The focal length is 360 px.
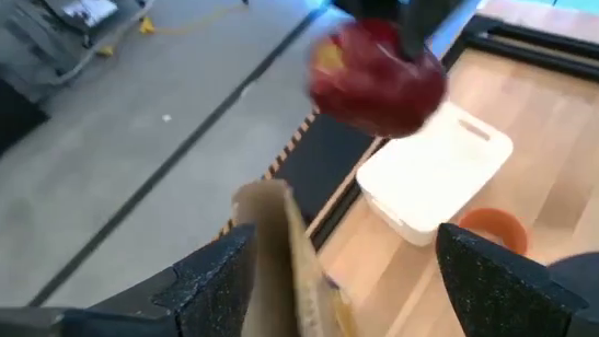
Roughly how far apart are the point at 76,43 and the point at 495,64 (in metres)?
3.061

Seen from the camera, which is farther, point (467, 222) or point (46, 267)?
point (46, 267)

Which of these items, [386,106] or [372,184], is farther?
[372,184]

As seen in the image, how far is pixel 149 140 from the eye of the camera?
205.0 cm

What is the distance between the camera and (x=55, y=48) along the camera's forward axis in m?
2.600

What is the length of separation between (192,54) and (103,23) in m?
0.948

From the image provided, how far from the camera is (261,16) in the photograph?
2499mm

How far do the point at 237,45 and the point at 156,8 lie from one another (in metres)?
0.997

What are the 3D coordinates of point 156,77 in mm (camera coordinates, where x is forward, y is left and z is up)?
(2376, 944, 603)

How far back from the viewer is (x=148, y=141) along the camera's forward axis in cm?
204.6

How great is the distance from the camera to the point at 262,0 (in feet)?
8.557

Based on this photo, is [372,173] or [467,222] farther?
[372,173]

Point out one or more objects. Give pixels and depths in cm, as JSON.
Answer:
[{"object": "white lidded container", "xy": [435, 171], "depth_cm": 52.0}, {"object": "fruit", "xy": [377, 78], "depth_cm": 19.9}]

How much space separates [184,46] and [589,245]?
100.24 inches

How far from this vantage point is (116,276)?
1612 millimetres

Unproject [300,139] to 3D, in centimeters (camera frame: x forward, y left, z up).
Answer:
(176.1, -0.8, 14.3)

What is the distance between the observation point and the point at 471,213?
43.3cm

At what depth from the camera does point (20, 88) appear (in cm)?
240.0
